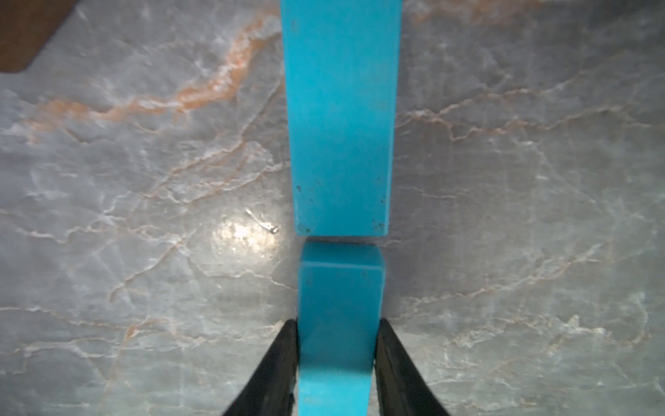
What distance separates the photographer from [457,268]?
9.4cm

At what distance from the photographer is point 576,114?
0.08 metres

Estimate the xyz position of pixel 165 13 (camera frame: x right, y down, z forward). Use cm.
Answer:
(-5.1, -5.3, 7.0)

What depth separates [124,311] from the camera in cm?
10.2

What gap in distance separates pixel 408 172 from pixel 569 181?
5.8 cm

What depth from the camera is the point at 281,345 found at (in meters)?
0.08

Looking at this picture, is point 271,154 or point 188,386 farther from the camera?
point 188,386

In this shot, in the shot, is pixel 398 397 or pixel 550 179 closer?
pixel 398 397

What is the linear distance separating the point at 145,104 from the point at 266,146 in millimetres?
41

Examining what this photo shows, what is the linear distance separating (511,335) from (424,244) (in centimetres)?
6.0

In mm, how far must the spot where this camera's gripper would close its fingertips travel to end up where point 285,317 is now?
23

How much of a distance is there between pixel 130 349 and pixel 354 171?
0.429 feet

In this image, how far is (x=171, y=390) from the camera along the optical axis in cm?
11.6

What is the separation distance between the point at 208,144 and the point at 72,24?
0.05m

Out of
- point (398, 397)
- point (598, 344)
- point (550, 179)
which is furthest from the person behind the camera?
point (598, 344)

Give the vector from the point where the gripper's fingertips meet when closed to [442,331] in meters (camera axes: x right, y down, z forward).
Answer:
(0.048, 0.002, 0.008)

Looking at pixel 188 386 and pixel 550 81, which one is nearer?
pixel 550 81

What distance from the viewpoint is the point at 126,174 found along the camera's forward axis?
0.09 meters

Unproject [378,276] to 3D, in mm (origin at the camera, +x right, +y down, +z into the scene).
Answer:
(15, 23, 79)

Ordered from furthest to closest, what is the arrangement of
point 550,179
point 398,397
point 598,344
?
point 598,344 > point 550,179 > point 398,397

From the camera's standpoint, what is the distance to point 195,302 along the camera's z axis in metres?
0.10

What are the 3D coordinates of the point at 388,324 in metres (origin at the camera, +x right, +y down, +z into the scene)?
(0.021, 0.043, 0.089)

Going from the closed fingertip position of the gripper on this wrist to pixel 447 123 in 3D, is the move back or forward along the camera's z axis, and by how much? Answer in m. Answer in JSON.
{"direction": "back", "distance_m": 0.017}

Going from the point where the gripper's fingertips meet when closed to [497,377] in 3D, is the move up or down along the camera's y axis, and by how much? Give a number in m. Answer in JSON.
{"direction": "down", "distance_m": 0.027}

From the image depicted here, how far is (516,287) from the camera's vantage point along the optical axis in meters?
0.10

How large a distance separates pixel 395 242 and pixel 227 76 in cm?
8.0

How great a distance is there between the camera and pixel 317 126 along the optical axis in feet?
0.21
